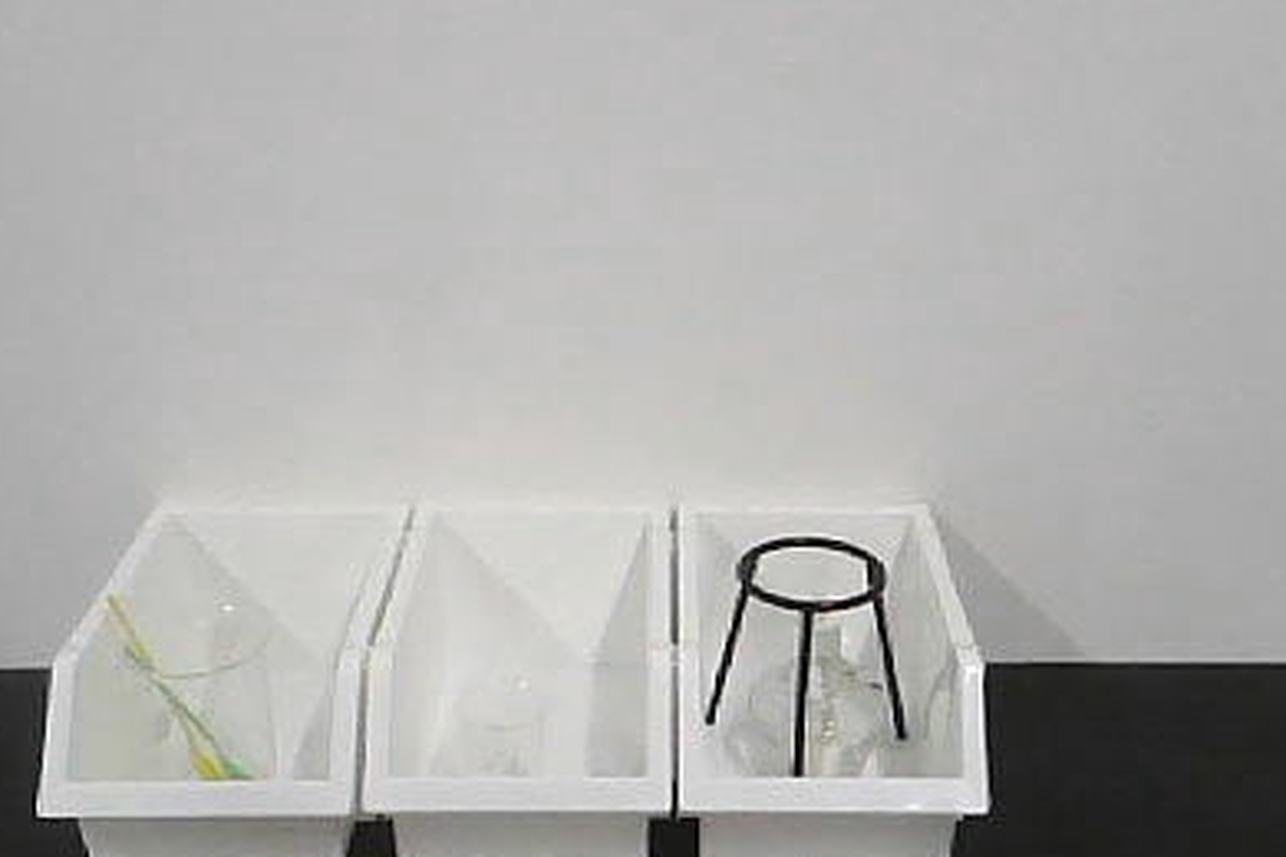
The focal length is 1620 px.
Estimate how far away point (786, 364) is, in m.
0.96
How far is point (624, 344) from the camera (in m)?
0.95
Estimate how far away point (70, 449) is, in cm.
97.5
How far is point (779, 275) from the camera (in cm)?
93.0
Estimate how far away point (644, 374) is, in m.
0.96
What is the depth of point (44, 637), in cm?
103.2
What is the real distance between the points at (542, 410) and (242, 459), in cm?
18.3
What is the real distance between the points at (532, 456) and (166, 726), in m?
0.26
